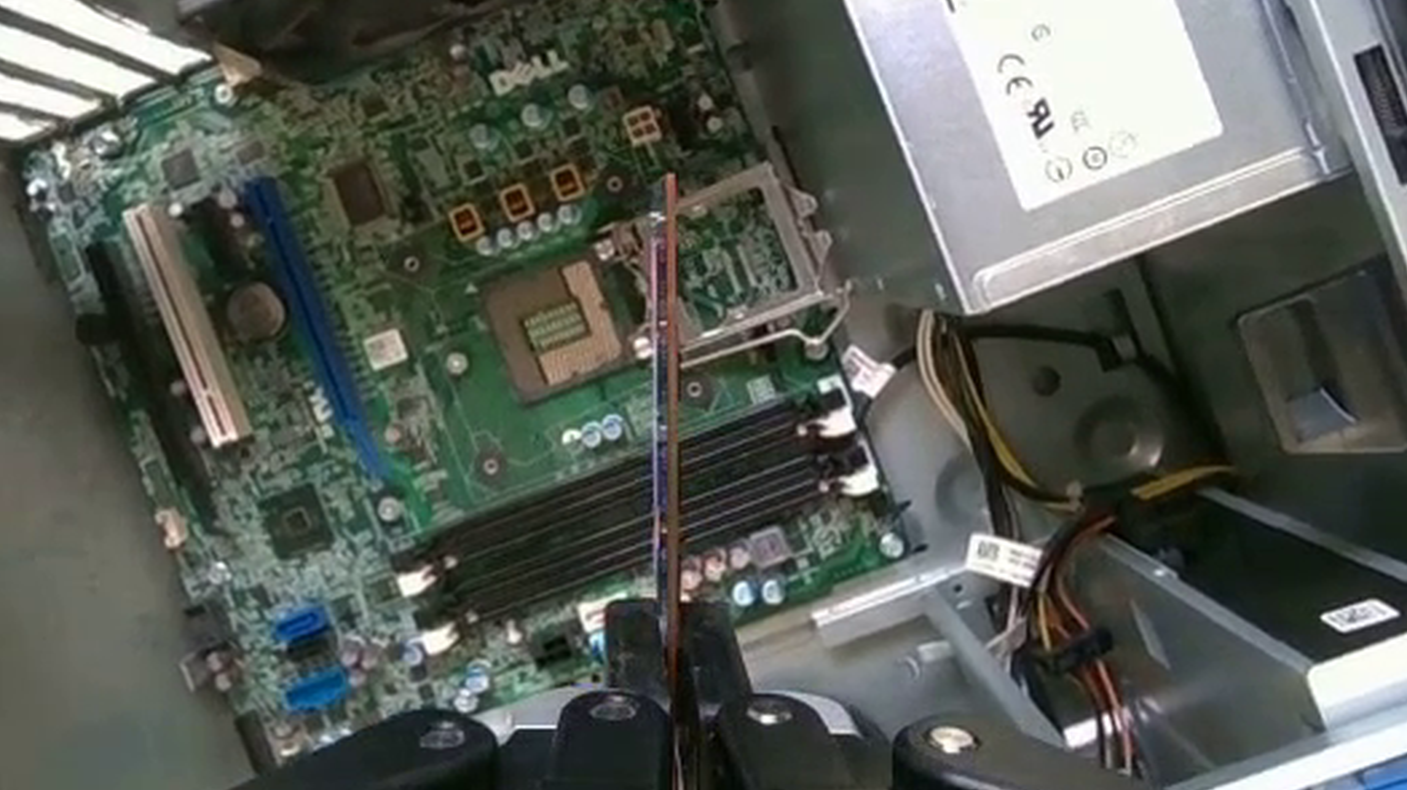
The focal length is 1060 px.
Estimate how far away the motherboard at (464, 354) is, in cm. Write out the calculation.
Physical span ≈ 24.9 cm
Edge pixels: (137, 462), (819, 237)
Span in the image = √((819 - 137)² + (462 - 237)²) = 718 px
Depth = focal length · physical span / span in the image = 1060 · 24.9 / 718 = 36.8 cm
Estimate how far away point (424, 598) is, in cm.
36.3
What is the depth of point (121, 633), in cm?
33.8
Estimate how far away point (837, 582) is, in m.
0.364
